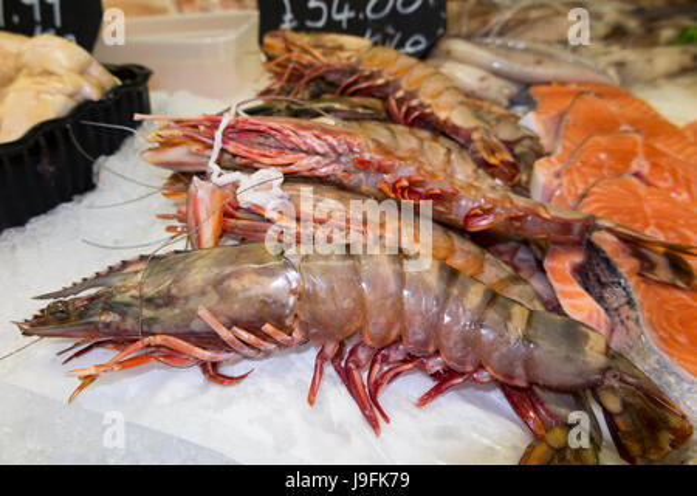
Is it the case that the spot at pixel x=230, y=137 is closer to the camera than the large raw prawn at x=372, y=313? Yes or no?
no
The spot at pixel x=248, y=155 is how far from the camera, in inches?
~13.5 in
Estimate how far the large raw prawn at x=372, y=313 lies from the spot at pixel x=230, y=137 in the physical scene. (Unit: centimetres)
~11.0 cm
